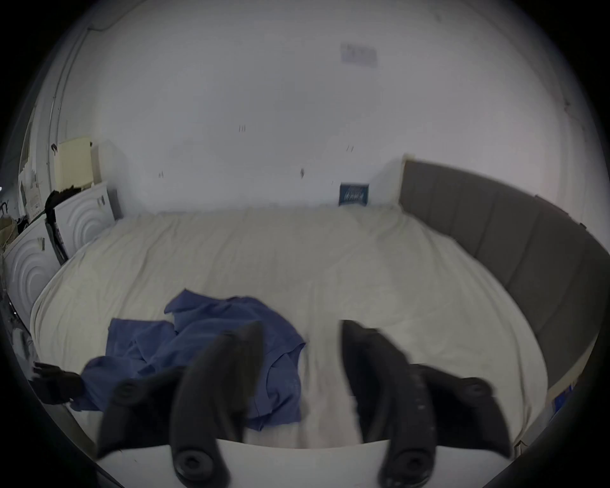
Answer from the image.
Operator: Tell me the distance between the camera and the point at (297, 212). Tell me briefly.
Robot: About 86.5 centimetres from the camera.
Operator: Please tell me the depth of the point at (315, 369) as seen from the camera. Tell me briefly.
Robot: I'd estimate 24.1 centimetres.
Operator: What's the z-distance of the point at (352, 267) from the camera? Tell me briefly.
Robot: That's 45.4 centimetres.
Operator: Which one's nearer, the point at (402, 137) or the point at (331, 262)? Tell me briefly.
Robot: That would be the point at (331, 262).
